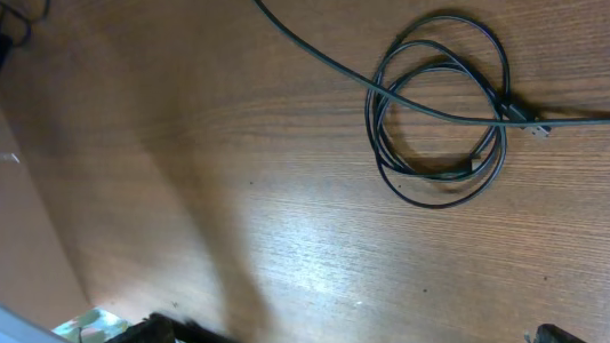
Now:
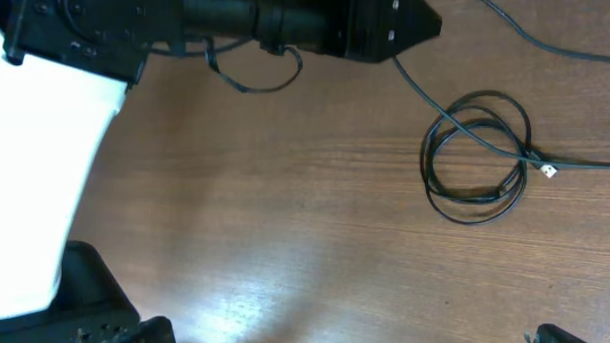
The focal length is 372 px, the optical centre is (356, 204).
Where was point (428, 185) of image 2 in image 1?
[381, 158]
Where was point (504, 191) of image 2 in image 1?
[478, 161]
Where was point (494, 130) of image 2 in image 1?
[456, 73]
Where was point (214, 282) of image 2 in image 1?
[194, 262]
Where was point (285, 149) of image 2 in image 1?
[214, 115]
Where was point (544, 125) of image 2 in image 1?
[529, 57]
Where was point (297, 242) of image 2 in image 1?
[257, 223]
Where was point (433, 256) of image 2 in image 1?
[402, 240]
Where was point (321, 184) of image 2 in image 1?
[263, 157]
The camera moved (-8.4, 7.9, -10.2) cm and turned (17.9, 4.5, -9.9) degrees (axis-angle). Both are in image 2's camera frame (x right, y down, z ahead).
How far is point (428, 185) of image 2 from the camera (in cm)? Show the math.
In image 1: (381, 158)
Lens distortion: small
With the camera's turn undone = (381, 158) rotated by (-17.9, -4.5, 9.9) degrees = (349, 277)
Shift in y = 277 - 185 = 92 px
Pixels from centre = 277 - 204 = 73 px
Depth = (focal length * move down - pixels from centre * move ahead) / shift = (372 * 7.9 - 73 * (-10.2)) / 92 = (2938.8 - (-744.6)) / 92 = 3683.4 / 92 = 40.0 cm
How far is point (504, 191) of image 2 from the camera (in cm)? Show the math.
In image 1: (478, 161)
Lens distortion: small
With the camera's turn undone = (478, 161) rotated by (-17.9, -4.5, 9.9) degrees = (444, 297)
Shift in y = 297 - 191 = 106 px
Pixels from centre = 297 - 204 = 93 px
Depth = (focal length * move down - pixels from centre * move ahead) / shift = (372 * 7.9 - 93 * (-10.2)) / 106 = (2938.8 - (-948.6)) / 106 = 3887.4 / 106 = 36.7 cm
